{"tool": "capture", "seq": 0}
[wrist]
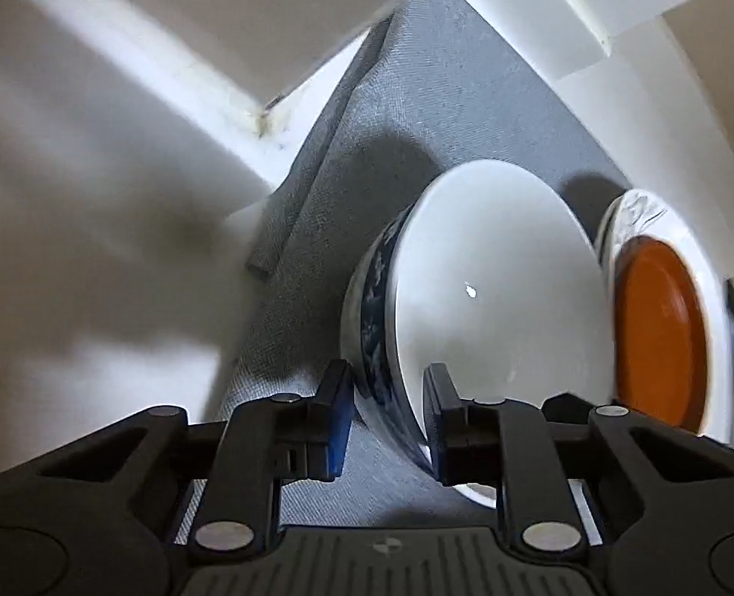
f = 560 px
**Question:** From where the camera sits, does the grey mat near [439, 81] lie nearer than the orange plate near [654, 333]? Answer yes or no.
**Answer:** Yes

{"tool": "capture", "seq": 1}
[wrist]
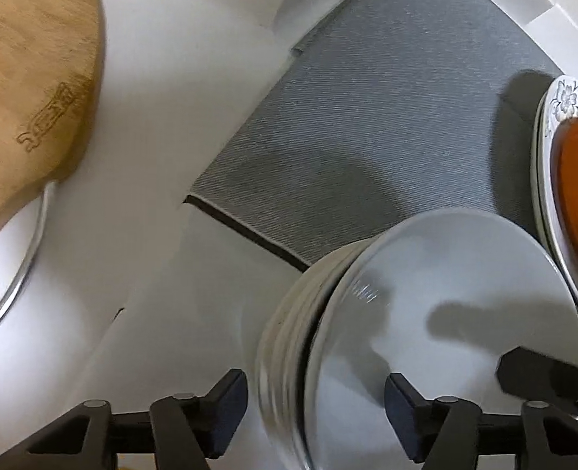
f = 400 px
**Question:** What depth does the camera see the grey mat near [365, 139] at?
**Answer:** 225 mm

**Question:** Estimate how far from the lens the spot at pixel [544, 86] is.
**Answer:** 298 mm

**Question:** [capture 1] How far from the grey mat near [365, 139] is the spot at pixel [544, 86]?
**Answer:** 215 mm

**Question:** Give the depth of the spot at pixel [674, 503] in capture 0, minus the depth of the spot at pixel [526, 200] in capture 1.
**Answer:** -190 mm

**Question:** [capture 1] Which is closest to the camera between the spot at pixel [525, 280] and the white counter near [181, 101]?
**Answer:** The spot at pixel [525, 280]

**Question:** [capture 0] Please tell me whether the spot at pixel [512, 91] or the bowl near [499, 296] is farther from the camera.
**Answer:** The spot at pixel [512, 91]

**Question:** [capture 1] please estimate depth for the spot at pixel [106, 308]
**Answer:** 172 mm

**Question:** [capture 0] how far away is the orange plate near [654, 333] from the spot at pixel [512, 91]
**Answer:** 183 mm

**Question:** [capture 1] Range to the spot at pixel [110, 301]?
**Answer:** 173 mm

